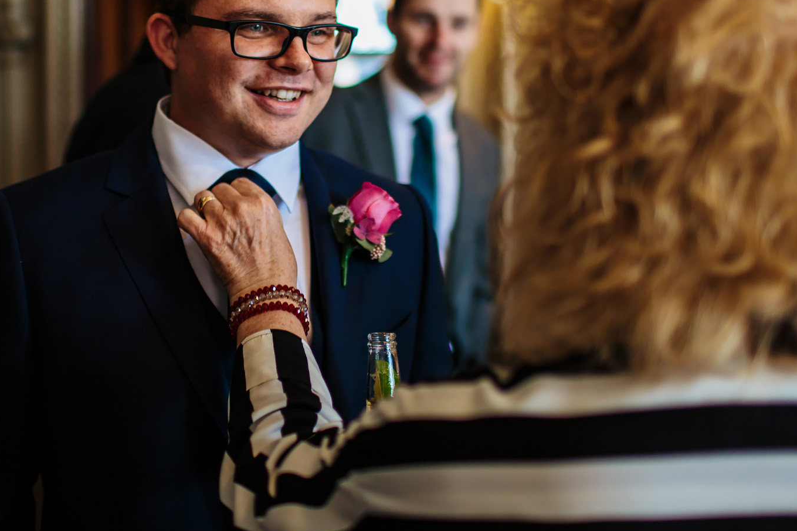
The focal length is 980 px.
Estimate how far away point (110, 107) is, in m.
2.455
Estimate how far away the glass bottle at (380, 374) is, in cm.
134.4
